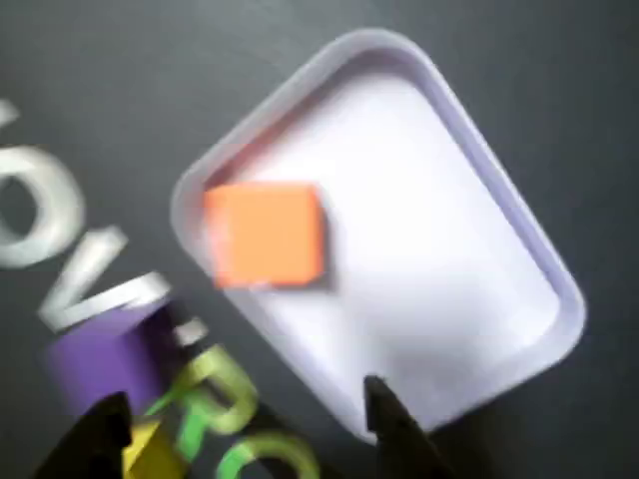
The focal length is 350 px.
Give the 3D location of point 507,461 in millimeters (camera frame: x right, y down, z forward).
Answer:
(71, 82, 130)

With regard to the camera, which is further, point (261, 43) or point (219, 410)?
point (219, 410)

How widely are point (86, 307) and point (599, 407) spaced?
185 mm

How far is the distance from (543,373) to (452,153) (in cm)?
8.3

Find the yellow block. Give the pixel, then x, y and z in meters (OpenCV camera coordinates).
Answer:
(156, 453), at (-0.059, 0.076, 0.126)

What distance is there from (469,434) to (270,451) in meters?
0.075

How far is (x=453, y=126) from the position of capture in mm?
94

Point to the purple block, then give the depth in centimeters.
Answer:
(105, 354), 9.7 centimeters

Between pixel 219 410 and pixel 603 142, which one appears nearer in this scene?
pixel 603 142

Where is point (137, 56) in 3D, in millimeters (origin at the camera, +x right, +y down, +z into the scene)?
(-51, -53, 97)

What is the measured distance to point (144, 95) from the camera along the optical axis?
100 mm

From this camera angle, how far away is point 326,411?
129 millimetres

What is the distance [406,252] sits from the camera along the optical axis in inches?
4.28

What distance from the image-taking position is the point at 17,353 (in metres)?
0.130

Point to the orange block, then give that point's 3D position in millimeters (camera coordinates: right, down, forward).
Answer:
(267,234), at (-13, -3, 86)

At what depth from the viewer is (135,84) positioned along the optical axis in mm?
100

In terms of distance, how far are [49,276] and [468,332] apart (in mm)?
144

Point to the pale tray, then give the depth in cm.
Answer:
(440, 260), 10.9 cm

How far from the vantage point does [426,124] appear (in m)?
0.097

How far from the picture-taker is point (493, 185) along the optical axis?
9.8 cm
